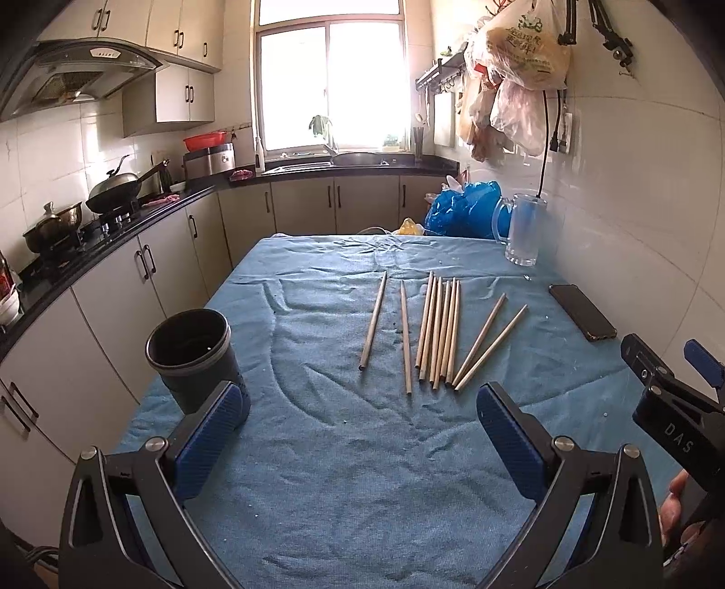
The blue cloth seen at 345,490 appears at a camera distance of 189 millimeters.
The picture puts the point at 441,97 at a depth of 1330 millimeters.
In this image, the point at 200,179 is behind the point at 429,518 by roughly 1202 millimeters.
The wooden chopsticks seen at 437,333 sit 352 millimeters from the camera.
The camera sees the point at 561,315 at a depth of 385 millimeters.
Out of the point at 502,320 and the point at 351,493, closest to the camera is the point at 351,493.
